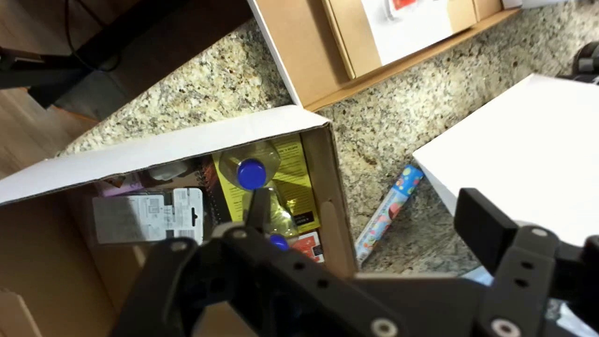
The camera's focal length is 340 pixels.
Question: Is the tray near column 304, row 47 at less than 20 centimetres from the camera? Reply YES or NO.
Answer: NO

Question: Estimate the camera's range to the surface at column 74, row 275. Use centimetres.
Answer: Somewhere near 50.5 centimetres.

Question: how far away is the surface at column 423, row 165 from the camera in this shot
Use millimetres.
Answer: 556 millimetres from the camera.

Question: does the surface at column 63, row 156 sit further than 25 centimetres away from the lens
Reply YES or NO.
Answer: YES

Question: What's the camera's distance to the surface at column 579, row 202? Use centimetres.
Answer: 33.5 centimetres or so.

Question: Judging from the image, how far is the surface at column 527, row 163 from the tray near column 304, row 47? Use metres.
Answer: approx 0.352 metres

